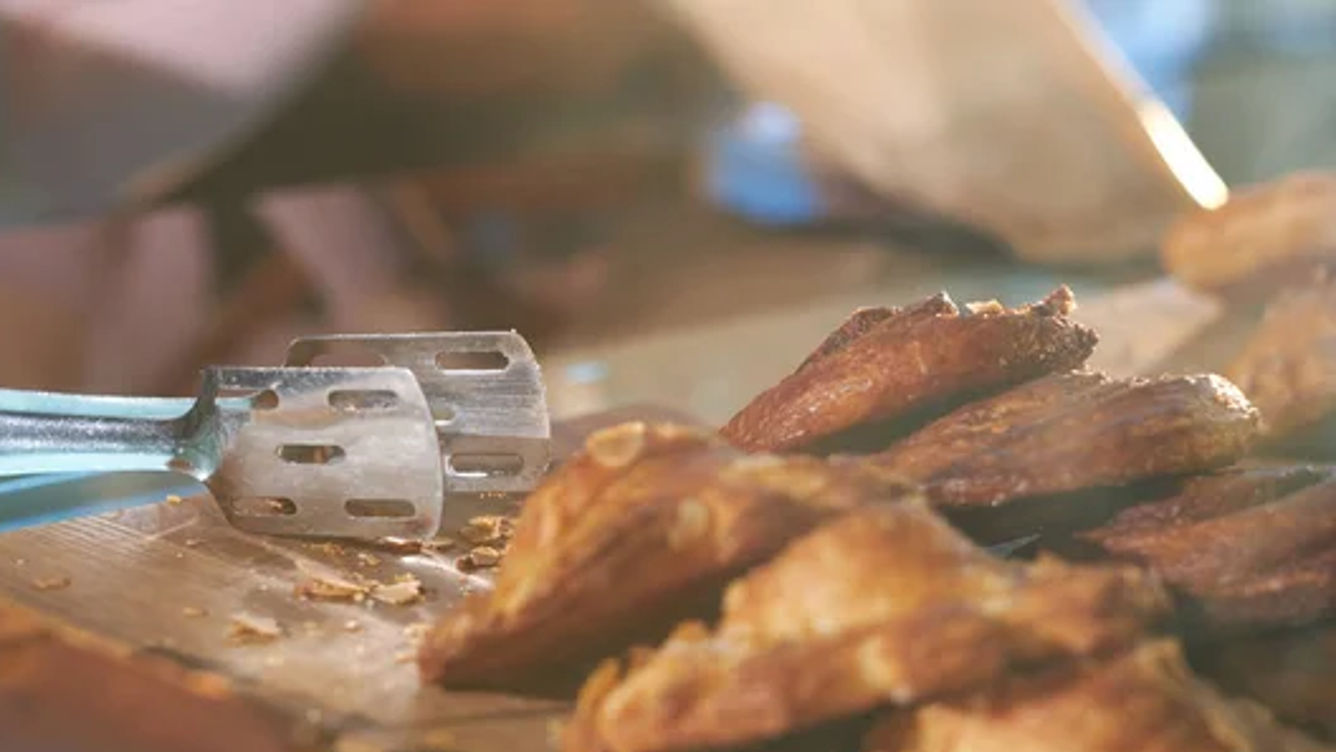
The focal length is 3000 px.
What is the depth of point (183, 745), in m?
0.666
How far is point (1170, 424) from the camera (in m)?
0.821
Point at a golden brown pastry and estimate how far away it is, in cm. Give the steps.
Location: (853, 636)
Edges: (580, 707), (1147, 576)
Apparent span = sqrt((1147 - 580)^2 + (707 - 576)^2) = 582 px
Real span ≈ 13.5 cm
Depth = focal length * real span / apparent span = 3000 * 13.5 / 582 = 69.6 cm
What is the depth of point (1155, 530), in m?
0.806
